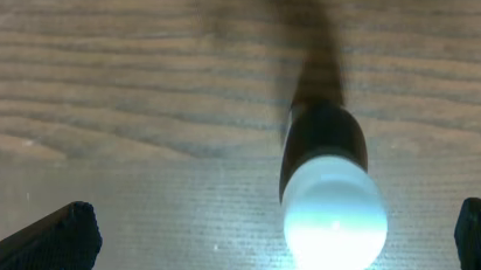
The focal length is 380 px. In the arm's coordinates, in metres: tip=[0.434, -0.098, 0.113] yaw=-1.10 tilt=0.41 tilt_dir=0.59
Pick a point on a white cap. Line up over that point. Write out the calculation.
White cap: pixel (333, 206)
Where the gripper would land: (276, 133)
Gap right in the picture ≈ 0.019 m
Gap up in the picture ≈ 0.000 m
Picture right, in the arm's axes = (cos(yaw), sin(yaw)) = (cos(-1.10), sin(-1.10)) = (0.454, -0.891)
Picture up, in the arm's axes = (-sin(yaw), cos(yaw)) = (0.891, 0.454)
Move = gap right × picture right + gap up × picture up = 0.019 × (0.454, -0.891) + 0.000 × (0.891, 0.454) = (0.009, -0.017) m
Target = tip + move = (0.434, -0.098) + (0.009, -0.017) = (0.443, -0.115) m
Length of the move = √(0.009² + (-0.017)²) = 0.019 m
Lined up before the move (within 0.02 m)? 0.019 < 0.02, so yes
